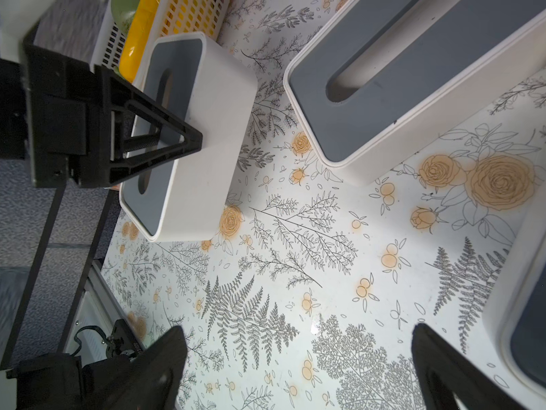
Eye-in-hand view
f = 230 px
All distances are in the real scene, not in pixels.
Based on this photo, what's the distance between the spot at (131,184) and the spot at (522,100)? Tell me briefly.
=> Around 36.9 cm, point to point.
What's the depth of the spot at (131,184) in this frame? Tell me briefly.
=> Somewhere near 27.5 cm.
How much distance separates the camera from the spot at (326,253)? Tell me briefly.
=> It's roughly 23.3 cm from the lens.
